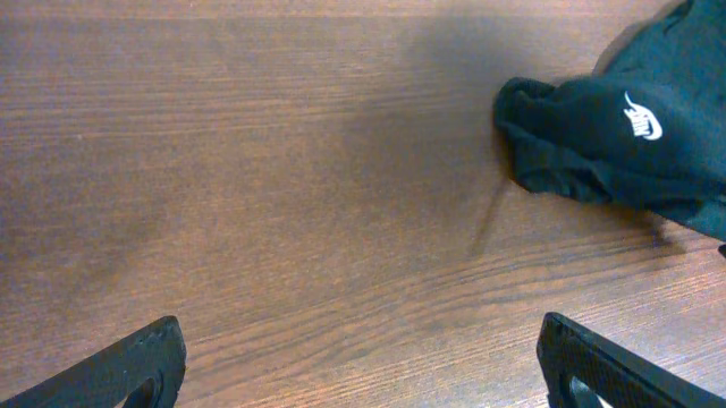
The along-axis distance from the fingertips to the white printed logo works out to 23 centimeters.
Depth-wise, along the approach, the black fabric at column 593, row 156 lies in front of the fingers by 22 centimeters.
The left-right offset of the white printed logo with respect to the end effector is 24 centimeters to the right.
